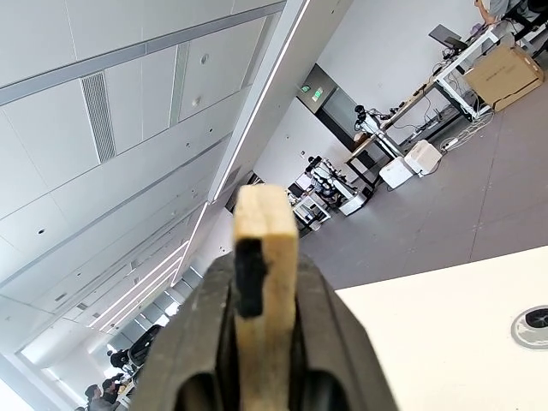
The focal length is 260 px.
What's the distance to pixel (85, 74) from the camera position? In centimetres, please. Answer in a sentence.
Measured from the camera, pixel (85, 74) is 167.3 centimetres away.
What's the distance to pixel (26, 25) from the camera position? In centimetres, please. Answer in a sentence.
Measured from the camera, pixel (26, 25) is 125.5 centimetres away.
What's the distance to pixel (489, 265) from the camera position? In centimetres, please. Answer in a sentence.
Measured from the camera, pixel (489, 265) is 38.9 centimetres away.
